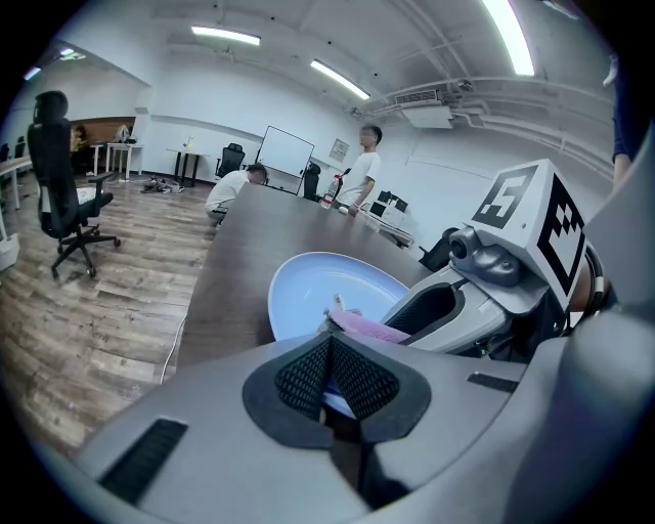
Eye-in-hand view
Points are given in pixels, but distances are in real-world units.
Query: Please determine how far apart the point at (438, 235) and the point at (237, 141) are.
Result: 492.9 cm.
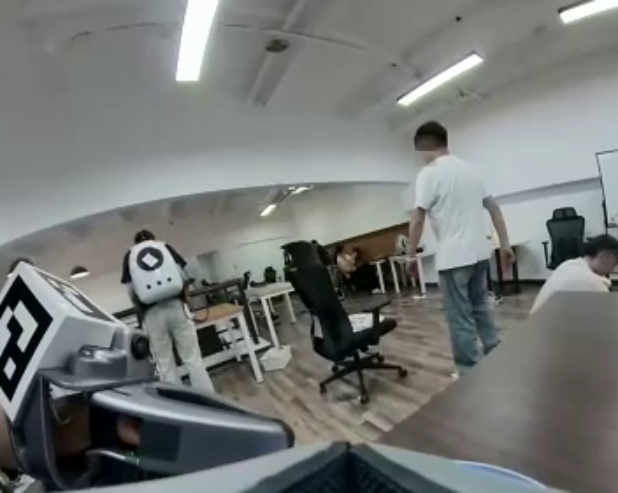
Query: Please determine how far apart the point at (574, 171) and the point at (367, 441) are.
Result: 440.8 cm.
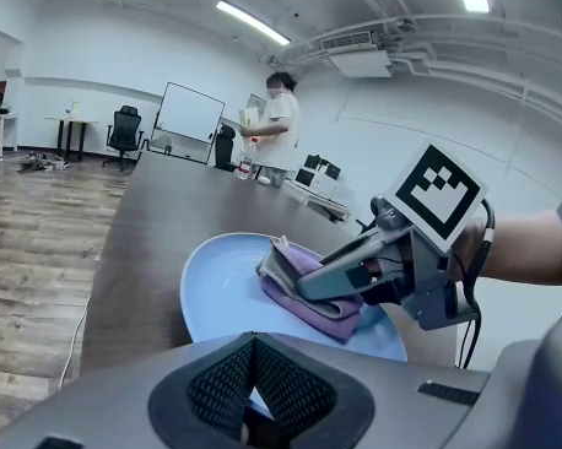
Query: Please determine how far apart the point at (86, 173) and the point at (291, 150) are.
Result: 305.6 cm.
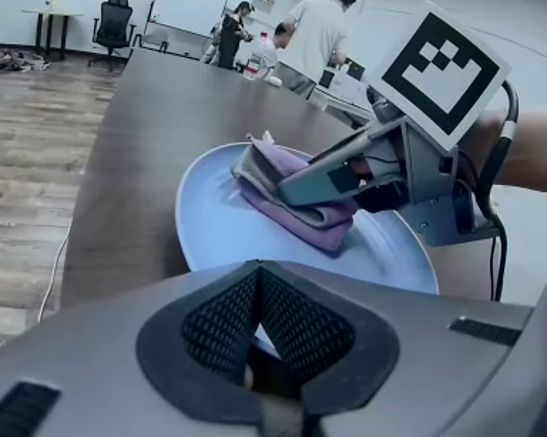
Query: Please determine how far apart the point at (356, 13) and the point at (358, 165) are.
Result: 394.4 cm.
